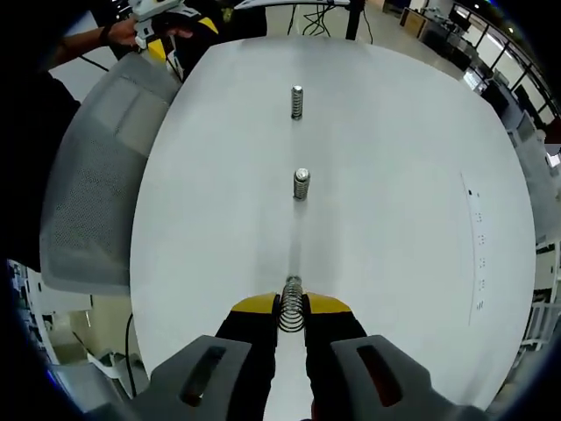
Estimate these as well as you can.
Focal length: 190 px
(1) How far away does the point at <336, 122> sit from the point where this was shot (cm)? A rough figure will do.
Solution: 25 centimetres.
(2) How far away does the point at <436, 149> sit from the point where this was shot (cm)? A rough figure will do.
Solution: 24 centimetres.
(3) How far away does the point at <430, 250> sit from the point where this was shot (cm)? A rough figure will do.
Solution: 20 centimetres.
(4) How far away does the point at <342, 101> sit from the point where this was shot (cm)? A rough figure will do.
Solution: 26 centimetres.
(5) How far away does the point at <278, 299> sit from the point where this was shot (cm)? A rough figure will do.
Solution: 11 centimetres.
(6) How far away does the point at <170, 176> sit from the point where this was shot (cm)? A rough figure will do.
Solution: 23 centimetres.
